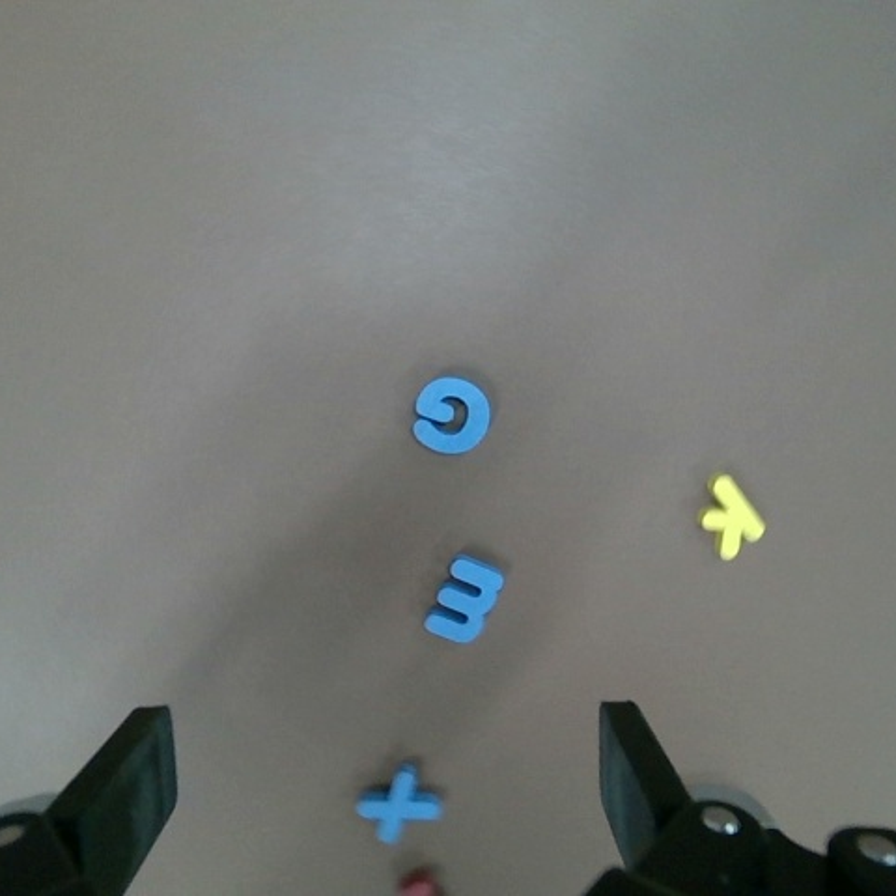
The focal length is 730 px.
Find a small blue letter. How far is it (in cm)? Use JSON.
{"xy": [434, 406], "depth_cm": 28.7}
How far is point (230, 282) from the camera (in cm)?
28.5
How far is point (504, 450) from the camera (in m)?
0.311
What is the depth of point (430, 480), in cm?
31.2
